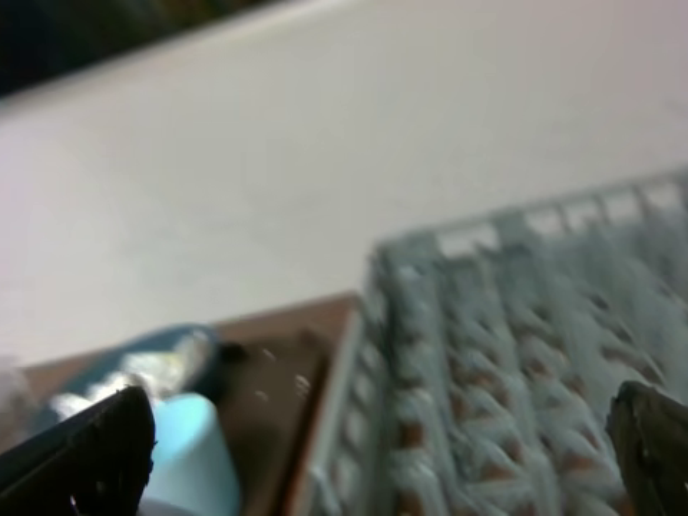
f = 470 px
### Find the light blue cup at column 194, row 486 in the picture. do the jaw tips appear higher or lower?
Higher.

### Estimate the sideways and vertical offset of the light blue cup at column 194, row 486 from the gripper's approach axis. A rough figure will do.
Left 12cm, down 20cm.

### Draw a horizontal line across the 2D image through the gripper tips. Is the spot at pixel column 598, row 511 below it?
Yes.

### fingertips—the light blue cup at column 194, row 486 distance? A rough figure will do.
About 28cm.

